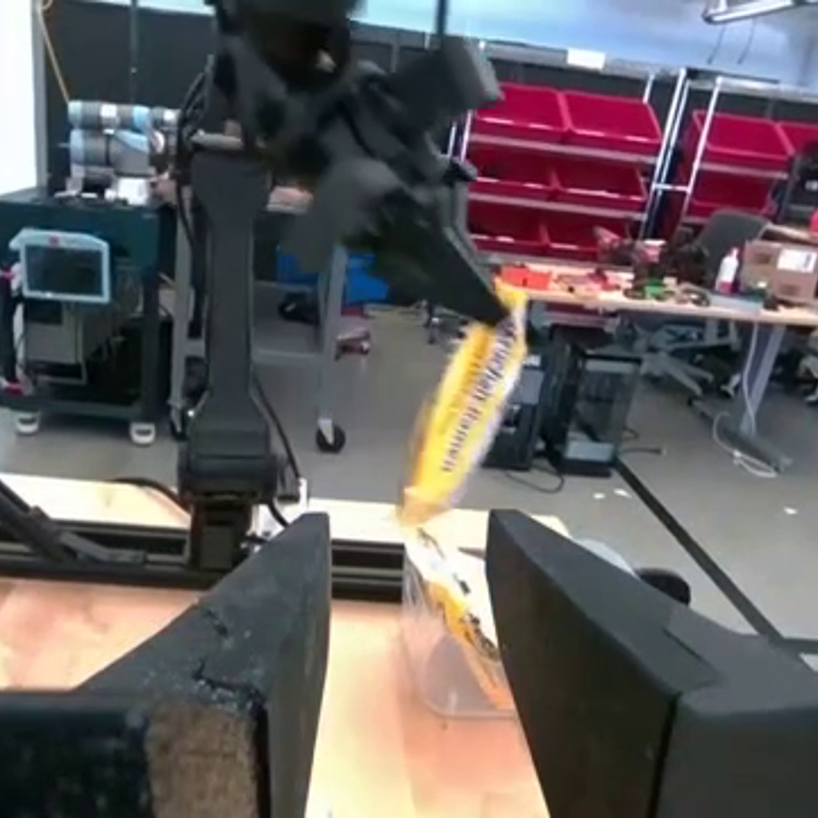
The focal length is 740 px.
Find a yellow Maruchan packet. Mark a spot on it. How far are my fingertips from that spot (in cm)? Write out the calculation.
Where the fingertips would meet: at (405, 538), depth ≈ 10.9 cm
Yellow Maruchan packet: at (460, 419), depth ≈ 37.3 cm
Ahead = object depth - fingertip depth = 37.3 - 10.9 = 26.4 cm
Right of the fingertips ≈ 5.3 cm
Down from the fingertips ≈ -1.6 cm
Straight-line distance = √(ahead² + right² + down²) = √(26.4² + 5.3² + (-1.6)²) = 27.0 cm
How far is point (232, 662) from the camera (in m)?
0.062
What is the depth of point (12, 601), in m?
0.623
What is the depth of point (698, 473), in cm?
315.0
